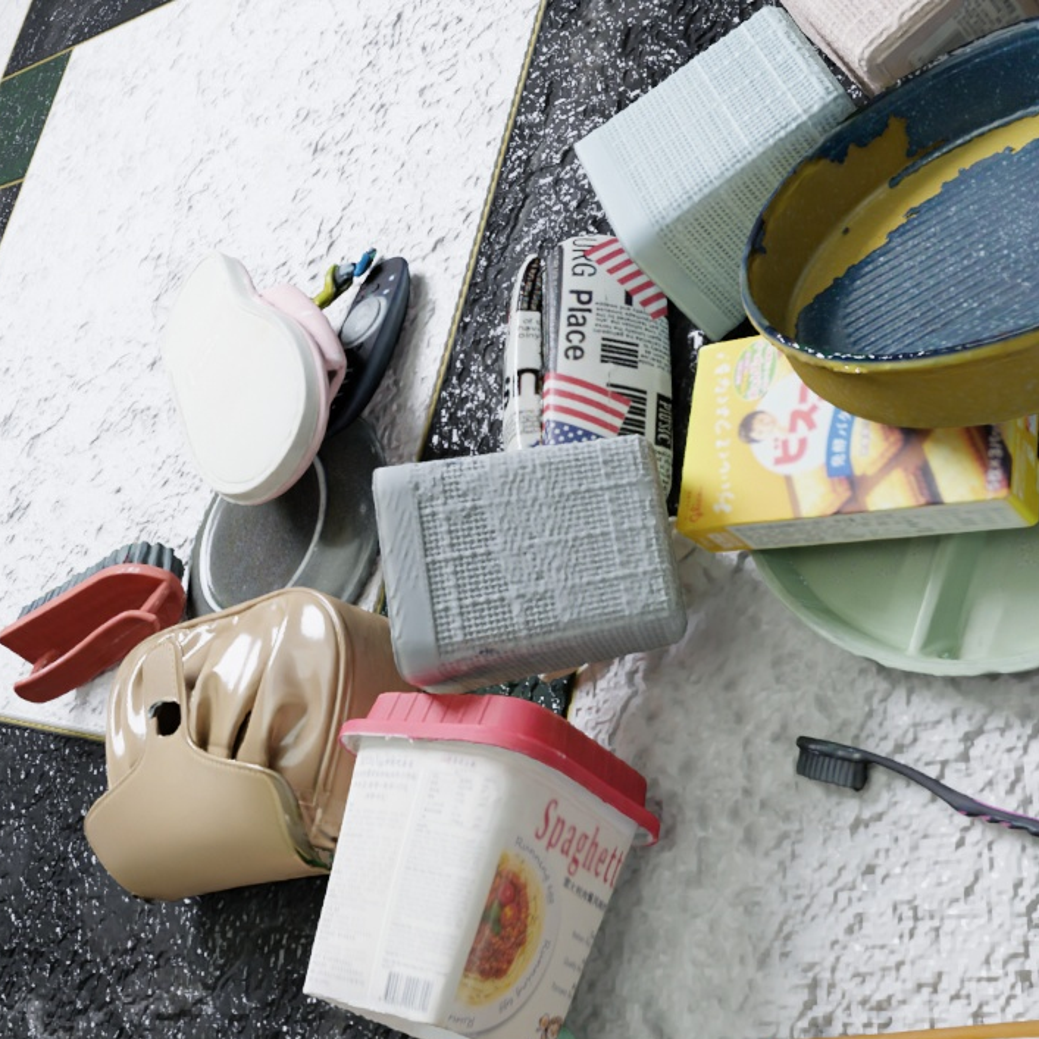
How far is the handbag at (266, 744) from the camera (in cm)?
70.0
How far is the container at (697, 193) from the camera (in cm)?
62.1
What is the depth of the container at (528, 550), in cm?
56.7
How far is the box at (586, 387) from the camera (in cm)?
67.2
